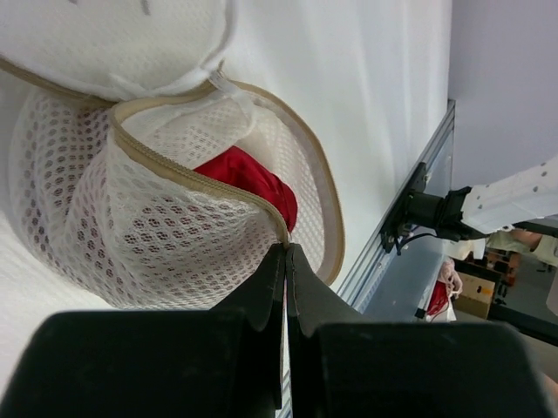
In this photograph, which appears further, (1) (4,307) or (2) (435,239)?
(2) (435,239)

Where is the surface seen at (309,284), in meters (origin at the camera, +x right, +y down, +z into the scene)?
(0.007, 0.021, 0.097)

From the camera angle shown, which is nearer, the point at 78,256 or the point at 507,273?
the point at 78,256

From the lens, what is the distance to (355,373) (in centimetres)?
3.1

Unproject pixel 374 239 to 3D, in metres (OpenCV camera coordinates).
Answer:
(0.156, 0.052, 0.585)

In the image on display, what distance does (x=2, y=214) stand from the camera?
161mm

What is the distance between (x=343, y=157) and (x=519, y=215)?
258mm

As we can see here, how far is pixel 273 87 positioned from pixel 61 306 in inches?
8.72

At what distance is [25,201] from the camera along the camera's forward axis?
0.160 meters

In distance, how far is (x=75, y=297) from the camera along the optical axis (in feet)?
0.654

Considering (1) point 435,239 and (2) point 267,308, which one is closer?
(2) point 267,308

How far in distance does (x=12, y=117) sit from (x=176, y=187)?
98 millimetres

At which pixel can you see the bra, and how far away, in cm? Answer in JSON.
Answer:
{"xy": [248, 178], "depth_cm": 19.1}

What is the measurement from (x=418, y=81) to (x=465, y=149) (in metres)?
0.379

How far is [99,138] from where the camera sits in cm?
16.7

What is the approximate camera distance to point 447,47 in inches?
25.64

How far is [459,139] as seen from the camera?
0.847 meters

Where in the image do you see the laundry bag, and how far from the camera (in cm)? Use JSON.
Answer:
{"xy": [132, 226], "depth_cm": 12.9}

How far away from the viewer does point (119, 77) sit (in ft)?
0.602
